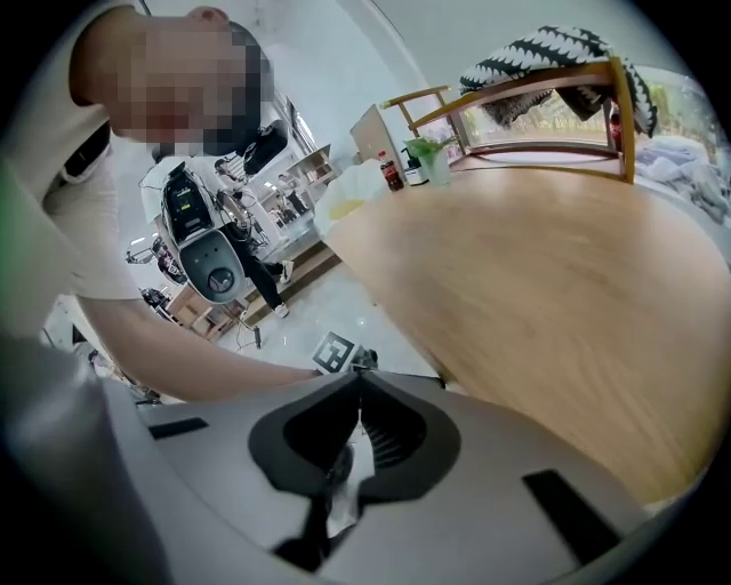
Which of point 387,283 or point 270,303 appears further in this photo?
point 270,303

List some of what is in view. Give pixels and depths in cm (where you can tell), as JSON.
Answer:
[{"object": "green plant", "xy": [424, 151], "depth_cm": 37.6}, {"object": "small bottle", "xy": [392, 174], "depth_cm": 58.6}, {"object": "counter", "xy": [549, 307]}]

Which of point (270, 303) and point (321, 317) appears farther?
point (270, 303)

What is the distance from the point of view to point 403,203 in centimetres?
46.0

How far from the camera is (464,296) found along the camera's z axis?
6.04 inches

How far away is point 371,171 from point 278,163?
5.98 metres

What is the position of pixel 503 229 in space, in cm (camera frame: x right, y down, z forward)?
(18.1, -8.0, 18.9)

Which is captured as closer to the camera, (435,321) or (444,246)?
(435,321)

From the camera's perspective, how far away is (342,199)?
1.59 meters

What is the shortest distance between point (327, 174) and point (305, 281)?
134.7 centimetres

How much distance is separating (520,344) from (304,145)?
6.15 meters

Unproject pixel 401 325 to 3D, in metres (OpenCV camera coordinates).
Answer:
(0.034, 0.035, 0.167)

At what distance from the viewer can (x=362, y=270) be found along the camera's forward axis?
0.29m

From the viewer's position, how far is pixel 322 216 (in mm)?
1574

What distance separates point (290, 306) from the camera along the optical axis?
139.2cm

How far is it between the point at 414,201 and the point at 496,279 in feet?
1.19

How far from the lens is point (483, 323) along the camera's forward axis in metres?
0.12

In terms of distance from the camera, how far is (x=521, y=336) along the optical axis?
0.10 m
